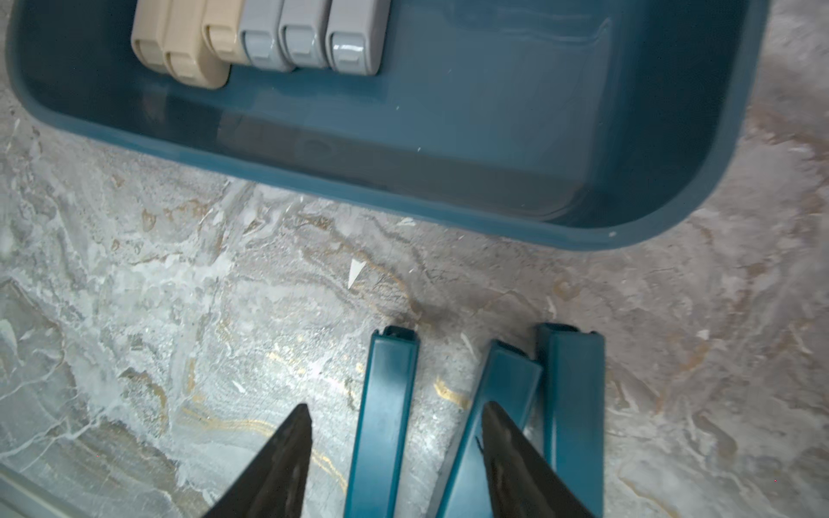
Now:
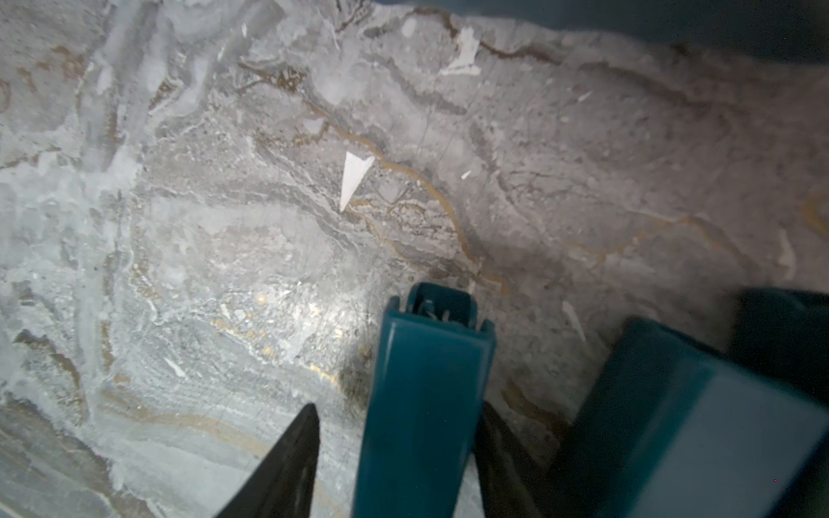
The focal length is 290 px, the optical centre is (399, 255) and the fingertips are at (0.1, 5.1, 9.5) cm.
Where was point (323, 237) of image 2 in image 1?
[338, 302]
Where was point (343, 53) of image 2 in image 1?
[351, 213]
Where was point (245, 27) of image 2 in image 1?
[302, 198]
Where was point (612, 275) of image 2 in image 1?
[481, 319]
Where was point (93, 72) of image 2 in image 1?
[212, 213]
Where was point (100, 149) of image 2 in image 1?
[209, 253]
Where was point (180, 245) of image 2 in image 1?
[252, 308]
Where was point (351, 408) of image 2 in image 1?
[351, 404]
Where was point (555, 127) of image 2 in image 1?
[450, 250]
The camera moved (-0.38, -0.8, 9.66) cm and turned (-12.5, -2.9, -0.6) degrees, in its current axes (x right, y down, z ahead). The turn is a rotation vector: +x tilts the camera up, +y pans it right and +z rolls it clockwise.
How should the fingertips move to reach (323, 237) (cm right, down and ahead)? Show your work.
Match in image 1: (338, 302)
Lens distortion: small
With the camera's turn undone = (338, 302) rotated by (12.5, 2.9, 0.6) degrees = (354, 238)
Parallax in x = 354 - 323 = 31 px
Pixels from centre = 354 - 399 = -45 px
Depth = (focal length * move right - pixels from centre * move ahead) / parallax = (290 * (-0.38) - (-45) * 9.66) / 31 = (-110.2 - (-434.7)) / 31 = 324.5 / 31 = 10.5 cm
Right of the camera = (x - centre x) * depth / focal length = (323 - 399) * 10.5 / 290 = -2.8 cm
Down from the camera = (y - centre y) * depth / focal length = (237 - 255) * 10.5 / 290 = -0.7 cm
Offset = (right, down, depth) - fingertips = (-2.8, -0.7, 10.5) - (0.1, 5.1, 9.5) = (-2.9, -5.8, 1.0) cm
Between the fingers? no
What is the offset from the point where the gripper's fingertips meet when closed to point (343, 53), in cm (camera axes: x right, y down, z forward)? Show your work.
Match in image 1: (351, 213)
Lens distortion: small, but non-square pixels can throw off triangulation
Depth ≈ 9.8 cm
Right of the camera ≈ -1.9 cm
Down from the camera ≈ -6.4 cm
Offset = (right, down, depth) - fingertips = (-1.9, -6.4, 9.8) - (0.1, 5.1, 9.5) = (-2.0, -11.5, 0.3) cm
Between the fingers? no
